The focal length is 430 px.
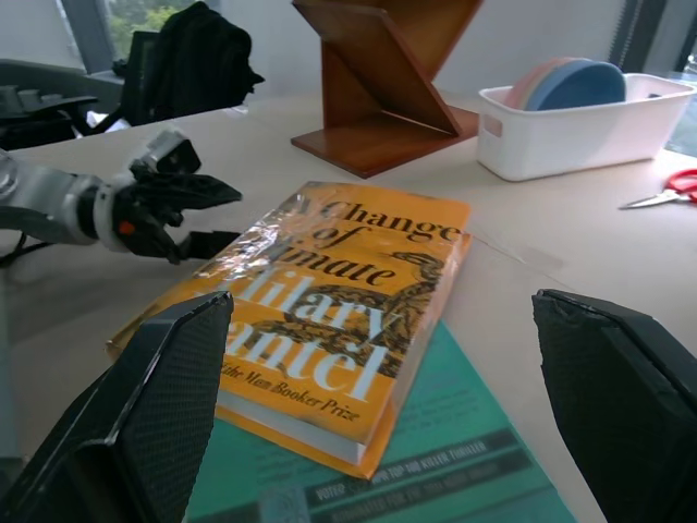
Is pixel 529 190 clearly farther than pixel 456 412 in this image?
Yes

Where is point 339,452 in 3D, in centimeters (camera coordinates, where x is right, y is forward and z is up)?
(-0.1, 20.7, -9.3)

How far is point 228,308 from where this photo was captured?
0.10m

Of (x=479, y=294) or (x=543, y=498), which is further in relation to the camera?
(x=479, y=294)

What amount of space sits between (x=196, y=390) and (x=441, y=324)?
24.5cm

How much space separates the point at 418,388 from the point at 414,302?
5.3 centimetres

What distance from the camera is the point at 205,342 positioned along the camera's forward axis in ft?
0.28

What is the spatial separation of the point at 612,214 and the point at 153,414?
19.14 inches

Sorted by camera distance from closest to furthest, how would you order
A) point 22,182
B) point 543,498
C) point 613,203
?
1. point 543,498
2. point 22,182
3. point 613,203

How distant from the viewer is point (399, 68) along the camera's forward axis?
505mm

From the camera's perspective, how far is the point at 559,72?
45.3cm

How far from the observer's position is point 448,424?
23.6 centimetres

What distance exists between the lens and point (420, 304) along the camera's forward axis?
27.3 centimetres

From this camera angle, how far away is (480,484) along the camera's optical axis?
20.7cm

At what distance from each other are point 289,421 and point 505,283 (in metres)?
0.21

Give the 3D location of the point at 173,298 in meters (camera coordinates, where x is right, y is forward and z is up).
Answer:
(-0.115, 0.292, -0.025)

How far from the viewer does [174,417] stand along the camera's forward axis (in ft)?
0.23

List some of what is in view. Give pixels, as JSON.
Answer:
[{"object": "dark backpack", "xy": [191, 59]}]
